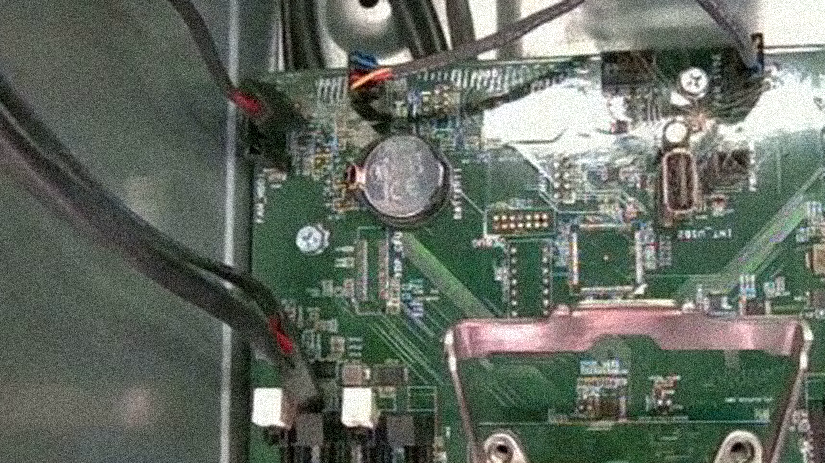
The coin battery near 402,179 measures 2.3 cm across.
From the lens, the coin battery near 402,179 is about 18.3 cm away.
